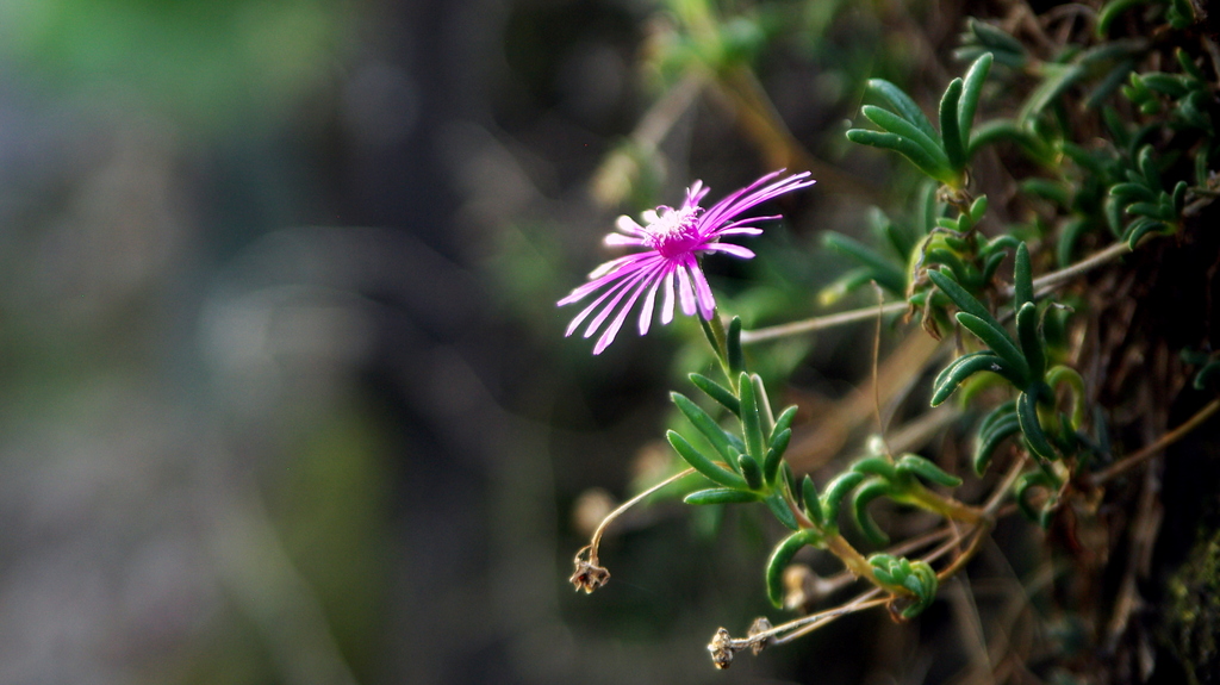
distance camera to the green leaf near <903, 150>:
159 mm
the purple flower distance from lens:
160 mm
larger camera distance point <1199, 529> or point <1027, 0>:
point <1027, 0>
